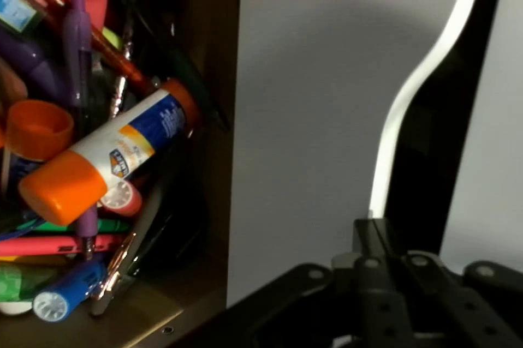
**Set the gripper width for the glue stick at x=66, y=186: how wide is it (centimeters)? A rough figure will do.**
3 cm

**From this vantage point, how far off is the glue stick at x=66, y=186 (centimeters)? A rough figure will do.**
18 cm

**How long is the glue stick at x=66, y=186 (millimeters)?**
99 mm

